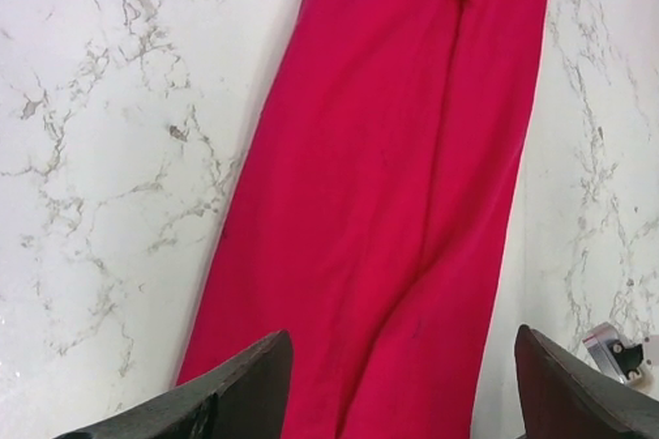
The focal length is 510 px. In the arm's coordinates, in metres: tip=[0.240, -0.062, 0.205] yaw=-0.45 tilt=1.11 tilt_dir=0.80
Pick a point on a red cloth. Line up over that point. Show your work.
Red cloth: at (366, 230)
Going straight down, the gripper lands at: (233, 344)
Gap right in the picture: about 0.088 m
Gap up in the picture: about 0.080 m
Picture right, in the arm's axes = (cos(yaw), sin(yaw)) = (cos(-0.45), sin(-0.45)) = (0.900, -0.435)
Picture up, in the arm's axes = (-sin(yaw), cos(yaw)) = (0.435, 0.900)
Move = gap right * picture right + gap up * picture up = 0.088 * (0.900, -0.435) + 0.080 * (0.435, 0.900) = (0.114, 0.034) m
New position = tip + move = (0.240, -0.062) + (0.114, 0.034) = (0.354, -0.028) m
Distance to move = sqrt(0.114^2 + 0.034^2) = 0.119 m
Lined up already (within 0.02 m)? 0.119 >= 0.02, so no
